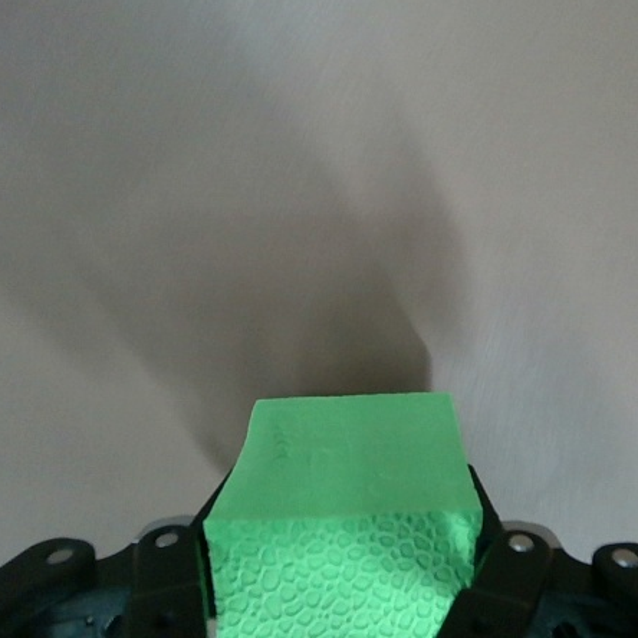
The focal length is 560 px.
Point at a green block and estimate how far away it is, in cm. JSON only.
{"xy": [342, 526], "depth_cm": 11.4}
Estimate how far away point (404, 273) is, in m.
0.174
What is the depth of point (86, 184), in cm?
16.1
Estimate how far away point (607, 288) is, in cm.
18.0
